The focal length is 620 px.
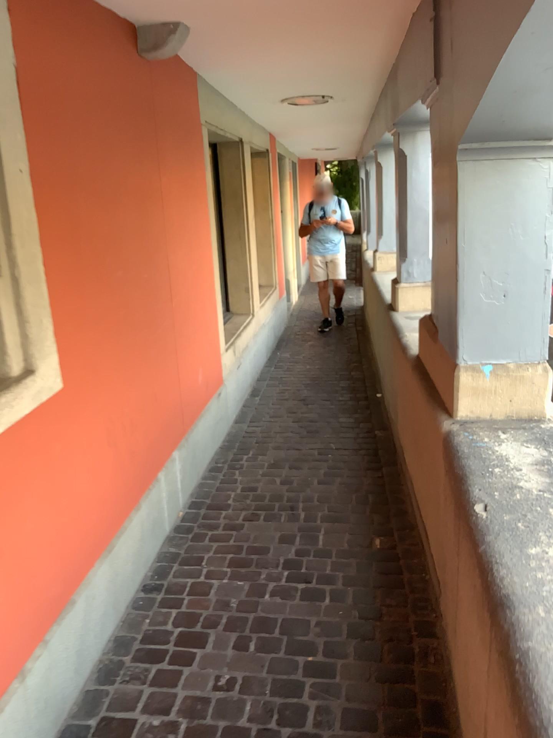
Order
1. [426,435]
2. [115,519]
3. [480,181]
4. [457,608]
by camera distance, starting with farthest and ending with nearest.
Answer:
[426,435] > [115,519] > [480,181] > [457,608]

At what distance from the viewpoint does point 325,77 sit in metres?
3.84

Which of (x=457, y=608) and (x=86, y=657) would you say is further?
(x=86, y=657)

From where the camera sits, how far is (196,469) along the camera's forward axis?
322 cm

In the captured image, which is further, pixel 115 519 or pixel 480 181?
pixel 115 519

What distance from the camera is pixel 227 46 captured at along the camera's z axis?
2895mm

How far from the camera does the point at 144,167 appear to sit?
2539 millimetres

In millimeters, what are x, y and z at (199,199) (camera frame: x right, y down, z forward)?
(-422, -897, 3309)

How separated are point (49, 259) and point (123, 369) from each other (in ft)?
2.16

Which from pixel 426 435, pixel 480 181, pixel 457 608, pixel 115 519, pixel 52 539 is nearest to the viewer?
pixel 457 608

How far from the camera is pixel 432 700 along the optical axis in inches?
70.6

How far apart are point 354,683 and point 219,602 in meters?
0.61

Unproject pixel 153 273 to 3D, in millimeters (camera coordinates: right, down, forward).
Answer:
(-540, -401, 2672)

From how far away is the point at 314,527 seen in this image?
2.77 metres

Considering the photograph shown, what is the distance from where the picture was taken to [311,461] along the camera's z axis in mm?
3459

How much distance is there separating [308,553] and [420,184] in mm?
2251

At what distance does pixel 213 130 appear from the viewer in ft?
12.7

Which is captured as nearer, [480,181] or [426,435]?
[480,181]

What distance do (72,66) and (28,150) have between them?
1.40 ft

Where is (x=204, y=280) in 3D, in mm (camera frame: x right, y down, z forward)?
(-420, -500, 3553)

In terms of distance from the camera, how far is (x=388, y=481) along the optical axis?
3.17 metres

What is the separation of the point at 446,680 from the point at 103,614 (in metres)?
1.11

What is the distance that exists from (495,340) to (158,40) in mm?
1781
